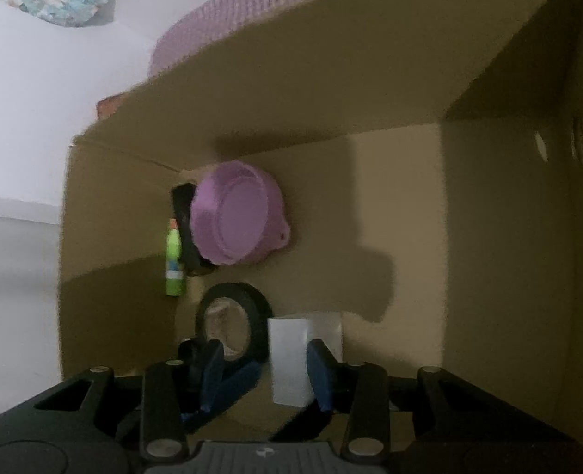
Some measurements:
Query: Estimate depth: the charger seen at (289, 357). (Unit: mm)
Result: 153
Query: Tell me if the surface at (352, 335) is farther away than the surface at (241, 102).
Result: yes
Query: Tell me the distance from the camera to the surface at (369, 286). (Unit: mm)
Result: 188
